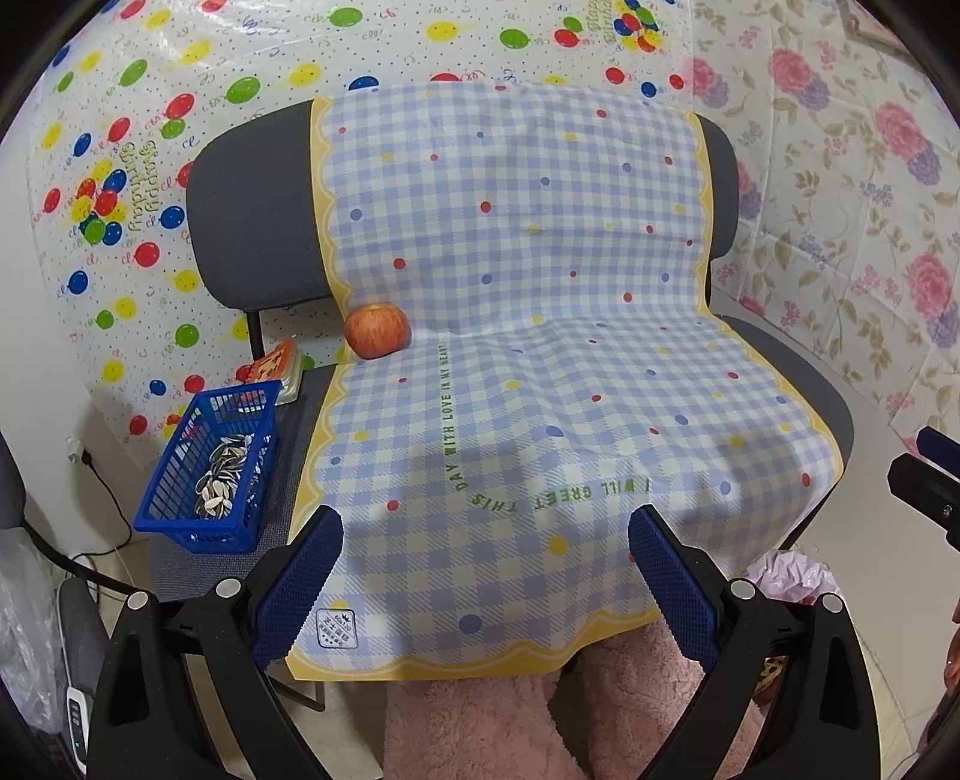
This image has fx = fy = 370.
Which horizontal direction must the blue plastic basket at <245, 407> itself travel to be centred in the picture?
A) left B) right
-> B)
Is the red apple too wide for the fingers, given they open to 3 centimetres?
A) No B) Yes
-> B)
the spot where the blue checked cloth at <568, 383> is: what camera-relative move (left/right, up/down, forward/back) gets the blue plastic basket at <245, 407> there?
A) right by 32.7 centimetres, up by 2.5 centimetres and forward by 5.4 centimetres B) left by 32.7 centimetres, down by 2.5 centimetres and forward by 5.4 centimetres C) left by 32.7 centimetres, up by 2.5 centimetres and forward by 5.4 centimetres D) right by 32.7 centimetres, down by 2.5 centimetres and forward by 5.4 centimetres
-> A)
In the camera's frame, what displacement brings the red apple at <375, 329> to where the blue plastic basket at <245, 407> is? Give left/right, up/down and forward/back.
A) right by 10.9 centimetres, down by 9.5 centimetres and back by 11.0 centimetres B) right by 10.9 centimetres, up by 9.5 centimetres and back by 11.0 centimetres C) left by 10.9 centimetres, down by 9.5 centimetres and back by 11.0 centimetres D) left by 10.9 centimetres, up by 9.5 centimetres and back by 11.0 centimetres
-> C)
